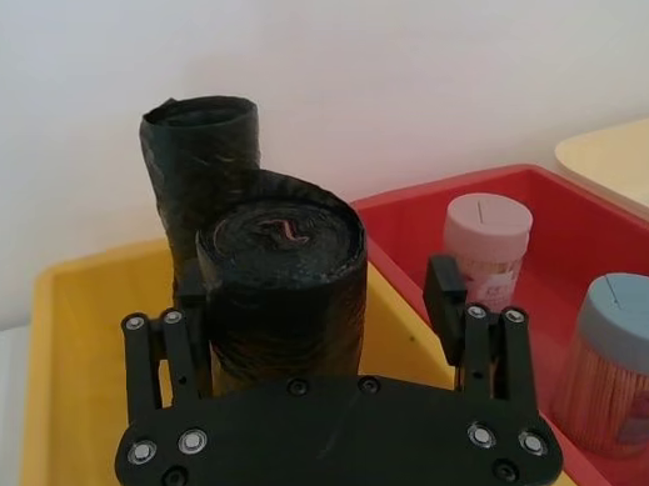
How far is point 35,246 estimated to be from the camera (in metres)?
0.318

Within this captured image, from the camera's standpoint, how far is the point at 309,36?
0.318m

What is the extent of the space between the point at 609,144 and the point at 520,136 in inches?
4.12

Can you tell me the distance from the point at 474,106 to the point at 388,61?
0.101 metres

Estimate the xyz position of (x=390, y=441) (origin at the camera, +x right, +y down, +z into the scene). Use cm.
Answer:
(1.4, 4.2, 10.6)

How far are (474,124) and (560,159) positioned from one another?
0.085 metres

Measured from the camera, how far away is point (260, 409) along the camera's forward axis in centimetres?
11.2

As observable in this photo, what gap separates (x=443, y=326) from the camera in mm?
162

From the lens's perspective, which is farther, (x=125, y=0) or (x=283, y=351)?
(x=125, y=0)

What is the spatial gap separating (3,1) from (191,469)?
252mm

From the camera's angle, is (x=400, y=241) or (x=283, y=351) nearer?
(x=283, y=351)

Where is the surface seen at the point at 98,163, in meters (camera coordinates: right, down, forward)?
(-0.144, -0.051, 0.306)

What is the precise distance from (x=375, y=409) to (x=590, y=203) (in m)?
0.325

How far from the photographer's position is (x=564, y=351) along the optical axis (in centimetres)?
34.3

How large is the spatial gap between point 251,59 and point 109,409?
0.752ft

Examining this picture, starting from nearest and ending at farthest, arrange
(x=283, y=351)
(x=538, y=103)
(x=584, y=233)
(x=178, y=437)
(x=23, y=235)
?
(x=178, y=437) < (x=283, y=351) < (x=23, y=235) < (x=584, y=233) < (x=538, y=103)

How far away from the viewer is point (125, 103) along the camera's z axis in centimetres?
29.0

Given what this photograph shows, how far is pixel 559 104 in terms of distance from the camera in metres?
0.468

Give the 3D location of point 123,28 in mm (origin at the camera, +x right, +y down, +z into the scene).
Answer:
(-112, -119, 265)

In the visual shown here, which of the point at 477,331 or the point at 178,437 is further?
the point at 477,331

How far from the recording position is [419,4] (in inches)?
13.70

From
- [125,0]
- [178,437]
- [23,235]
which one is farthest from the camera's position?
[23,235]

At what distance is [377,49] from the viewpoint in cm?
34.6
